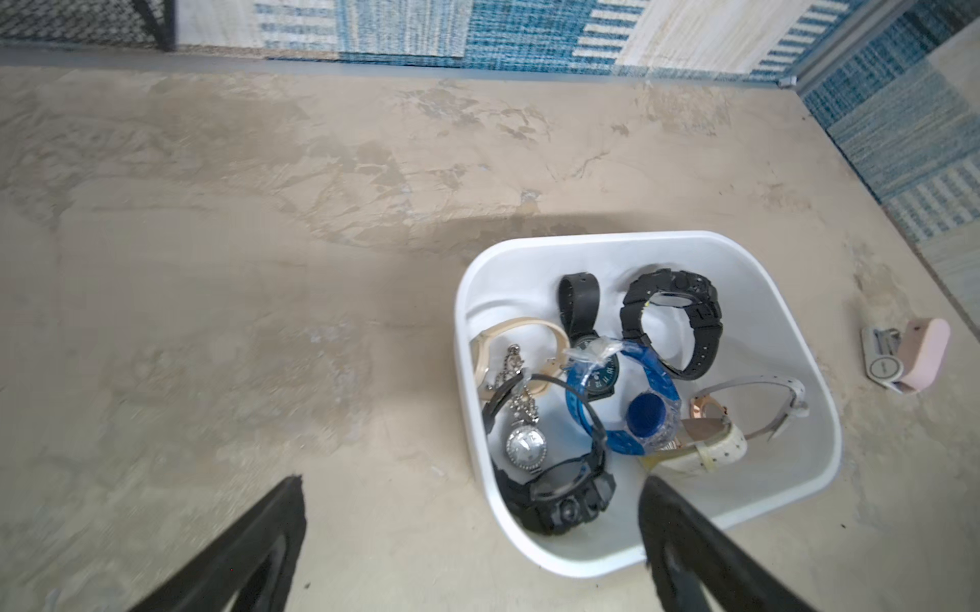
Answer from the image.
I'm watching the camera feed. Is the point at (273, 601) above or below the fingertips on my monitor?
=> In the camera image, the point at (273, 601) is below the fingertips.
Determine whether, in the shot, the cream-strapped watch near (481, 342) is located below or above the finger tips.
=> In the shot, the cream-strapped watch near (481, 342) is above the finger tips.
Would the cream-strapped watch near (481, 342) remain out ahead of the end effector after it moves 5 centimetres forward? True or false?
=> True.
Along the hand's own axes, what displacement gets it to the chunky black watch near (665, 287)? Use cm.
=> In the end effector's own frame, reaching the chunky black watch near (665, 287) takes a move of 14.2 centimetres right, 2.0 centimetres down and 16.5 centimetres forward.
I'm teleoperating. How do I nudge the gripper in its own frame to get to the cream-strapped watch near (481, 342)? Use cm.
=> The TCP reaches the cream-strapped watch near (481, 342) after a tool-frame translation of 0.5 centimetres right, 3.2 centimetres down and 11.6 centimetres forward.
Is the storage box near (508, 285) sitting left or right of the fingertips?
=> My answer: right.
